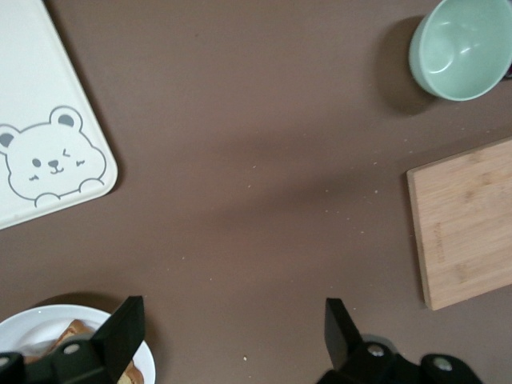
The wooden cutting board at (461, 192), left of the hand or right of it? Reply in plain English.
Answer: In this image, the wooden cutting board at (461, 192) sits on the gripper's right.
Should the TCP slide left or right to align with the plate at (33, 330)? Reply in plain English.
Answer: Relative to the gripper, the plate at (33, 330) is on the left.
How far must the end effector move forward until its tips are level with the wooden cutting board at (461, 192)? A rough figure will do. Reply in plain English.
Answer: Moving straight along its axis, the tool tip reaches the level of the wooden cutting board at (461, 192) after 0.28 m.
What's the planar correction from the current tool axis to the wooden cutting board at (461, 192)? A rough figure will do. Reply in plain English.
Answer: The sideways and vertical offset from the gripper's axis to the wooden cutting board at (461, 192) is 0.30 m right and 0.03 m up.
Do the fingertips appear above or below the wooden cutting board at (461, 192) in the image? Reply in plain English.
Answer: In the image, the fingertips are below the wooden cutting board at (461, 192).
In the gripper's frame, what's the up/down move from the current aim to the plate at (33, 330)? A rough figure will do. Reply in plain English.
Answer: In the eye-in-hand camera, the up/down gap between the gripper's aim and the plate at (33, 330) is 0.15 m down.
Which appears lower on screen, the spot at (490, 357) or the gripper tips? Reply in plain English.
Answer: The spot at (490, 357) is lower in the camera image.
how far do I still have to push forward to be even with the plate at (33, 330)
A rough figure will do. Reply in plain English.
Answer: The axial distance from the jaws to the plate at (33, 330) is 0.23 m.
